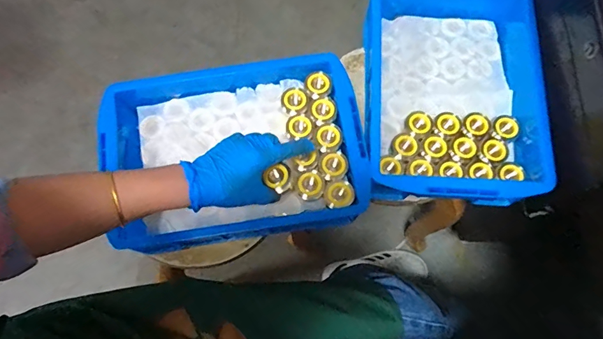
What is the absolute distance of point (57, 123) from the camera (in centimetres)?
114.2

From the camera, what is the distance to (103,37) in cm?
124.4

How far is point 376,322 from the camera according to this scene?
20.22 inches

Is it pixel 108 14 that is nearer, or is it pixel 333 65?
pixel 333 65

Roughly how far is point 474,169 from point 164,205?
0.431 meters

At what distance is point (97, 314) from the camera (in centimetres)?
40.6

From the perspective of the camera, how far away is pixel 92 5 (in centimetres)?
127.7

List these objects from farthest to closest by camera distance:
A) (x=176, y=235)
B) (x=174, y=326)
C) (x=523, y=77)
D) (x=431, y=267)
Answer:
(x=431, y=267), (x=523, y=77), (x=176, y=235), (x=174, y=326)

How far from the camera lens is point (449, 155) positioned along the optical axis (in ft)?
2.007

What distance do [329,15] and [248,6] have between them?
25.8 cm

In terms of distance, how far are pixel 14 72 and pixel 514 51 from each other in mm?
1318

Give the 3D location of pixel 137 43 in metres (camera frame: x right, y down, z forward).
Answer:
(-0.507, -0.389, 1.252)

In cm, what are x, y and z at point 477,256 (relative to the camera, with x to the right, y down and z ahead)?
(42.0, 20.9, 99.6)

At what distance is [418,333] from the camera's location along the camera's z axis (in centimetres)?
51.9

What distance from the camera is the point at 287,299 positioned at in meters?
0.516

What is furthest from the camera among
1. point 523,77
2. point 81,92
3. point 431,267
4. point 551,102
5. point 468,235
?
point 81,92

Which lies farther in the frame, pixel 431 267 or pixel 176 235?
pixel 431 267

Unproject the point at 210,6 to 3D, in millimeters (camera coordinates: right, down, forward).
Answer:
(-273, -487, 1228)

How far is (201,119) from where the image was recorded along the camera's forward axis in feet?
2.003

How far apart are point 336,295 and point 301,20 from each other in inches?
38.03

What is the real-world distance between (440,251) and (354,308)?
58.1cm

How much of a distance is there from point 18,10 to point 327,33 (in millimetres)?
961
